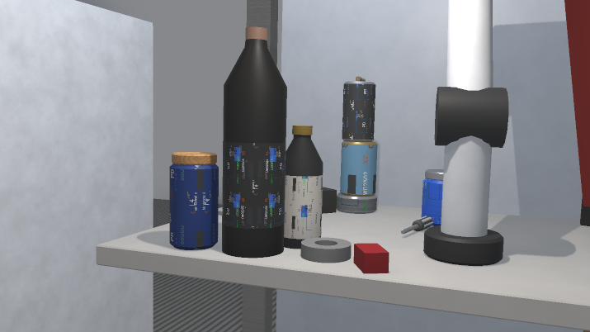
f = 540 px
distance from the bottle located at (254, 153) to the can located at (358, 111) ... 41.8 centimeters
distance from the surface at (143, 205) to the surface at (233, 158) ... 74.8 centimeters
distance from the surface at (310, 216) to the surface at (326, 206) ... 30.5 centimeters
